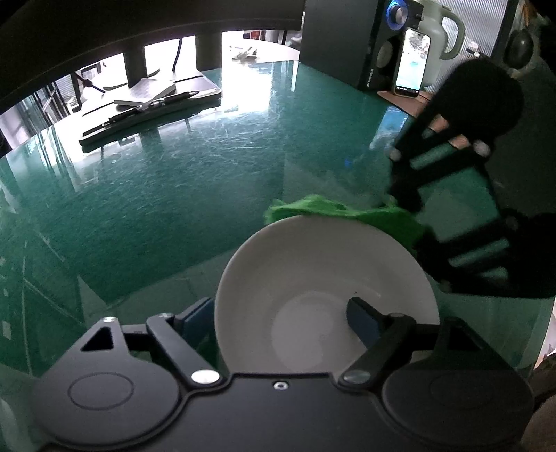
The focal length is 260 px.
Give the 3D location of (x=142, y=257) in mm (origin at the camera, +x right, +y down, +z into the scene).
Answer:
(-108, 13, 179)

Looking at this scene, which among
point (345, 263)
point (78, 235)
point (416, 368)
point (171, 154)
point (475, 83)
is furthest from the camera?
point (171, 154)

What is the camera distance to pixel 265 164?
0.254m

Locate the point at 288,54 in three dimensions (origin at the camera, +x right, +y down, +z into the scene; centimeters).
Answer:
(2.1, -61.2, 69.5)

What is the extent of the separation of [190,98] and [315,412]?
387 millimetres

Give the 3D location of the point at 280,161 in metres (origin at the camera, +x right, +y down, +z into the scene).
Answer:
(-0.003, -0.081, 0.259)

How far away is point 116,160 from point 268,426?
0.303 m

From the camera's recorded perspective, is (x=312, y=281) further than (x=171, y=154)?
No

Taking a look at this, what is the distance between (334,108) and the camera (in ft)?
1.168

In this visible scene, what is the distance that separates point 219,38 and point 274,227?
640 mm

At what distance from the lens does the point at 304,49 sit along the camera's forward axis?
18.89 inches

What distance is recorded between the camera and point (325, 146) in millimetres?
286

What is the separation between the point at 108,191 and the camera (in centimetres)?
21.5

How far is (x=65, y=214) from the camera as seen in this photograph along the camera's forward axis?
0.633ft

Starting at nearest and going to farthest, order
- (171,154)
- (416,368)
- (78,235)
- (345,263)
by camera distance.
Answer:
(416,368) → (345,263) → (78,235) → (171,154)

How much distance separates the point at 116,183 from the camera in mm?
222

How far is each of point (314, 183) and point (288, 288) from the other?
13.3cm

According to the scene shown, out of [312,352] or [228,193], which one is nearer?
[312,352]

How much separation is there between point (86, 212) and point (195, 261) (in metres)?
0.135

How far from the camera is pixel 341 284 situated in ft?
0.495

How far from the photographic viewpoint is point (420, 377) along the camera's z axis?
5.5 cm

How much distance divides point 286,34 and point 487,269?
112.86 inches

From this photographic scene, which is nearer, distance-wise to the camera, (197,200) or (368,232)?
(368,232)
